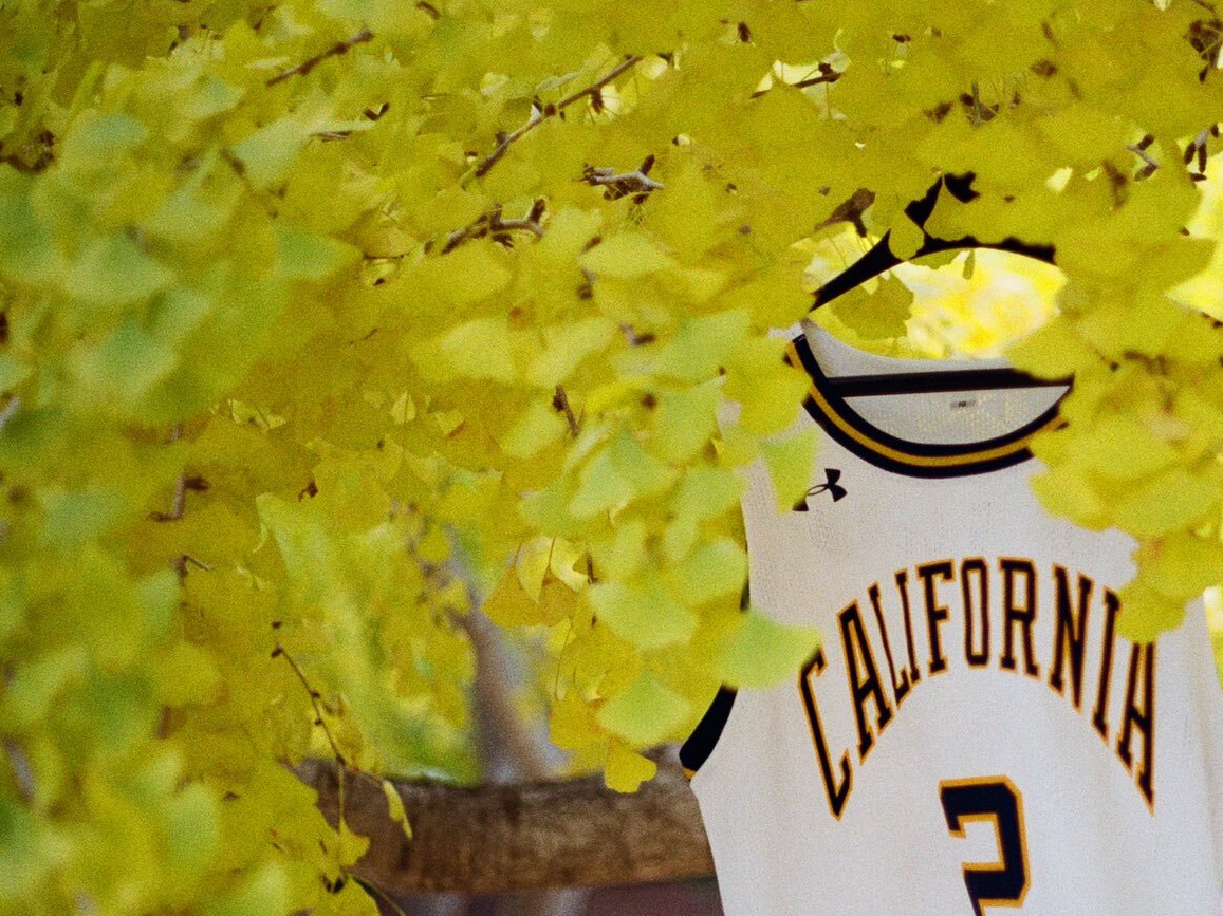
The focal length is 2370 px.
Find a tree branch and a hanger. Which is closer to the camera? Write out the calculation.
Tree branch: pixel (521, 832), depth ≈ 297.0 cm
Hanger: pixel (937, 245), depth ≈ 202.8 cm
Comparison: 202.8 < 297.0
Closer to the camera: hanger
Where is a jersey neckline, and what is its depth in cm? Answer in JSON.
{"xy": [902, 445], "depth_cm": 204.6}
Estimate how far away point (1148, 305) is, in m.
1.527
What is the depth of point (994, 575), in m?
2.030
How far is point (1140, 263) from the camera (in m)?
1.542
